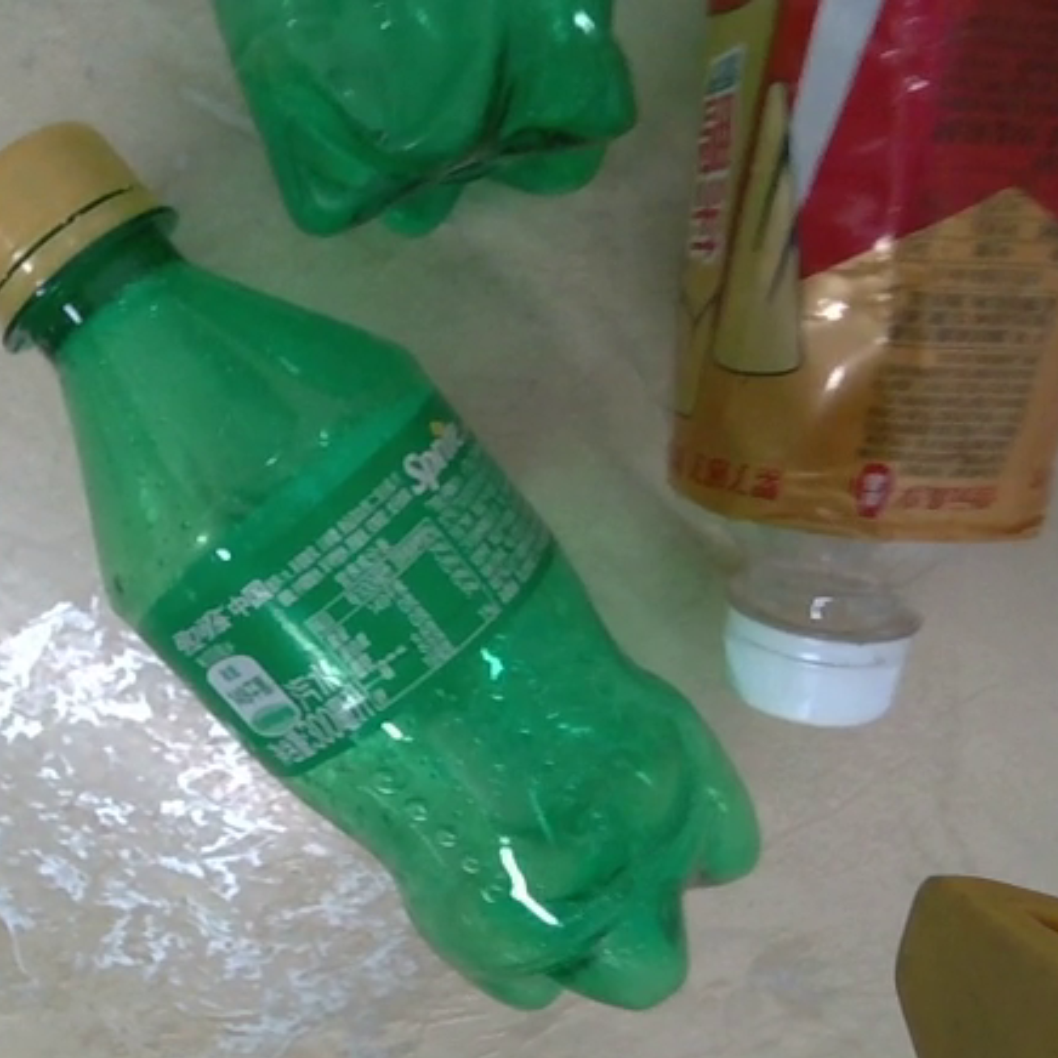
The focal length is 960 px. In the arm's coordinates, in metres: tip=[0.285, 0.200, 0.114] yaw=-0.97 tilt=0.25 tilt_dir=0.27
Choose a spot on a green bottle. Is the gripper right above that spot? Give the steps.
Green bottle: pixel (314, 544)
Going straight down, the gripper lands at: (408, 750)
Offset right in the picture ≈ -0.012 m
Offset up in the picture ≈ 0.030 m
Picture right, in the arm's axes = (cos(yaw), sin(yaw)) = (cos(-0.97), sin(-0.97)) = (0.565, -0.825)
Picture up, in the arm's axes = (-sin(yaw), cos(yaw)) = (0.825, 0.565)
Move = offset right · picture right + offset up · picture up = -0.012 · (0.565, -0.825) + 0.030 · (0.825, 0.565) = (0.018, 0.027) m
Goal = tip + move = (0.285, 0.200) + (0.018, 0.027) = (0.303, 0.227) m
Length of the move = √(0.018² + 0.027²) = 0.032 m
Lined up (within 0.02 m)? 0.032 ≥ 0.02, so no
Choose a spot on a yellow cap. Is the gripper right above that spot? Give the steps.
Yellow cap: pixel (59, 188)
Going straight down, the gripper lands at: (408, 750)
Offset right in the picture ≈ -0.045 m
Offset up in the picture ≈ 0.076 m
Picture right, in the arm's axes = (cos(yaw), sin(yaw)) = (cos(-0.97), sin(-0.97)) = (0.565, -0.825)
Picture up, in the arm's axes = (-sin(yaw), cos(yaw)) = (0.825, 0.565)
Move = offset right · picture right + offset up · picture up = -0.045 · (0.565, -0.825) + 0.076 · (0.825, 0.565) = (0.037, 0.080) m
Goal = tip + move = (0.285, 0.200) + (0.037, 0.080) = (0.322, 0.280) m
Length of the move = √(0.037² + 0.080²) = 0.088 m
Lined up (within 0.02 m)? 0.088 ≥ 0.02, so no
